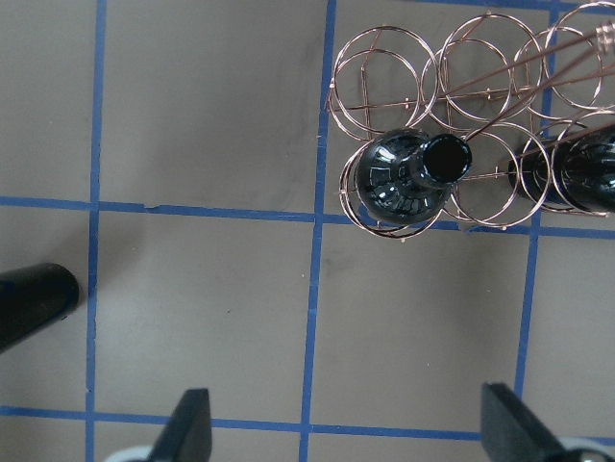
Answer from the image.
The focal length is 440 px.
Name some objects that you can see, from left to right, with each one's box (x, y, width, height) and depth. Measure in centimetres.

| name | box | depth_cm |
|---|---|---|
| black glass bottle | [355, 128, 117, 97] | 28.7 |
| black glass bottle | [522, 127, 93, 85] | 34.0 |

